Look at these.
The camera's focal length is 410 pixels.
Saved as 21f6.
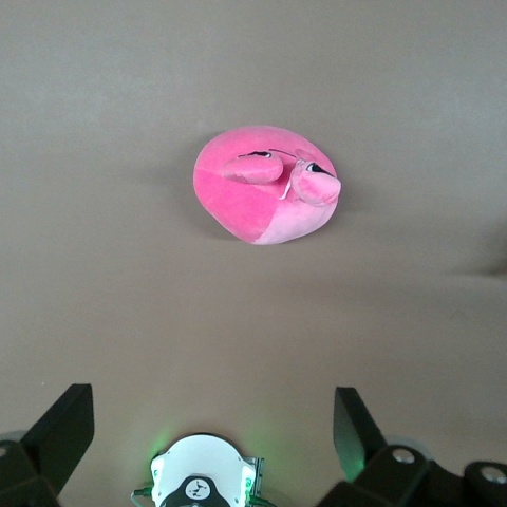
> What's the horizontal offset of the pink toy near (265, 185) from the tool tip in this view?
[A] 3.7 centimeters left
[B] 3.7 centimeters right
B
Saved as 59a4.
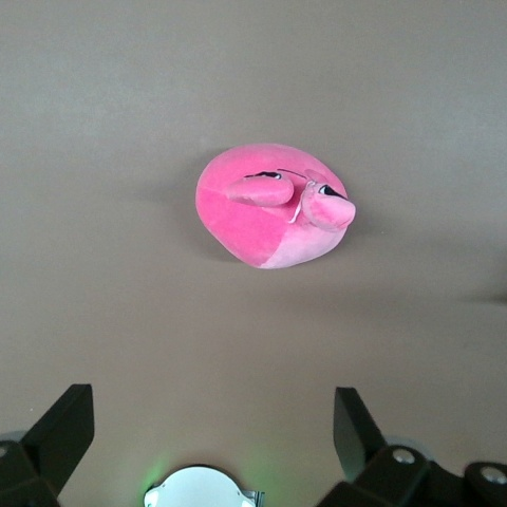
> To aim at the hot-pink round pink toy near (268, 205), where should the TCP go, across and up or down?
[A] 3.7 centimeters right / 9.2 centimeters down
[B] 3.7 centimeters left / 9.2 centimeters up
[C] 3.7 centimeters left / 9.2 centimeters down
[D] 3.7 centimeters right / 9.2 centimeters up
D
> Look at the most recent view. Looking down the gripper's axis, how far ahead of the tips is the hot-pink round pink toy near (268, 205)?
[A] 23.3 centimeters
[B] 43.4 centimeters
A
